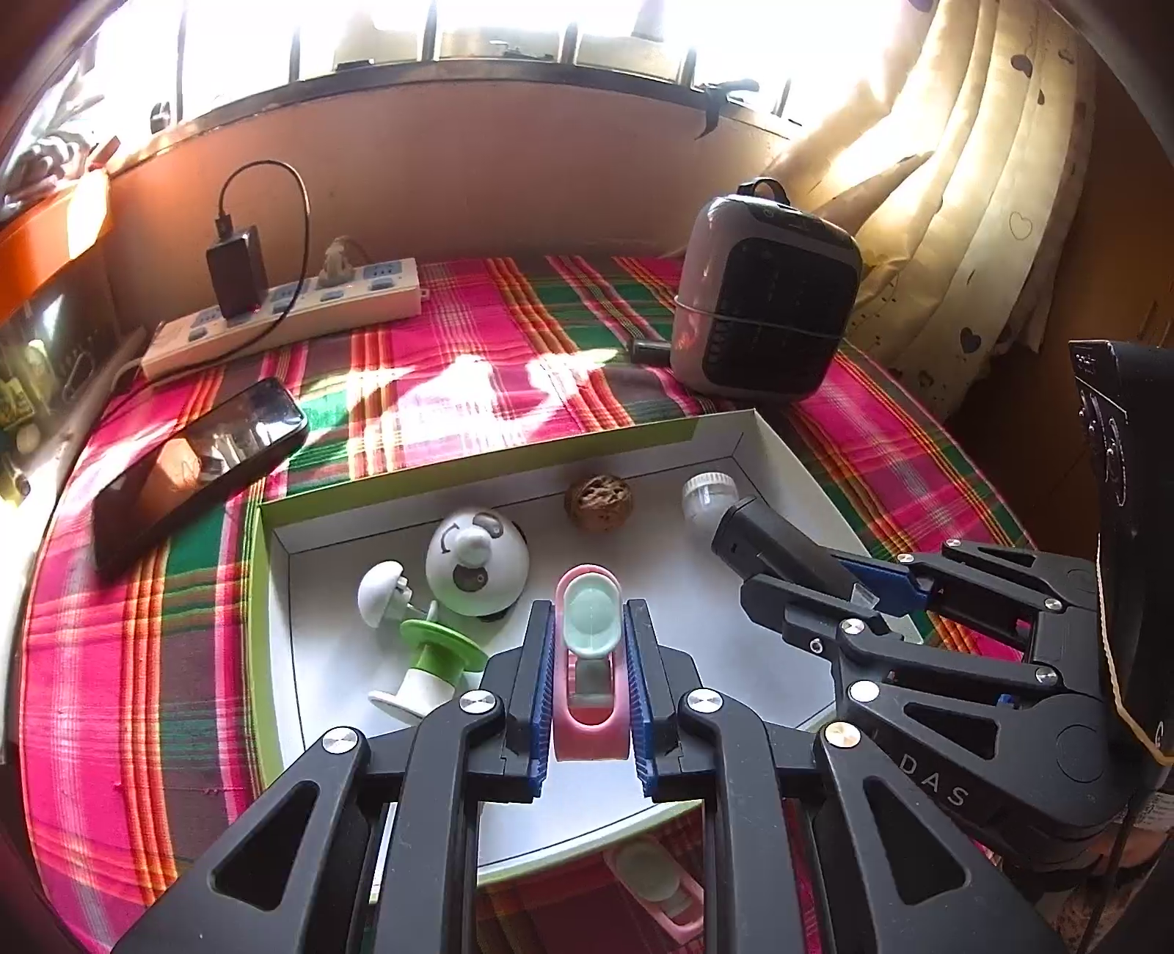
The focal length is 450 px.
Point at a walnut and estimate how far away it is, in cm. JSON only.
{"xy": [596, 505], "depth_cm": 18.2}
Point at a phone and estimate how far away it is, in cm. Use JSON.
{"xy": [246, 435], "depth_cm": 19.8}
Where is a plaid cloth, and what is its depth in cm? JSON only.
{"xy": [519, 365], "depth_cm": 28.2}
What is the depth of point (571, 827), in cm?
12.2
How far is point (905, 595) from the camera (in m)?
0.126
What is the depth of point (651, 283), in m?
0.412
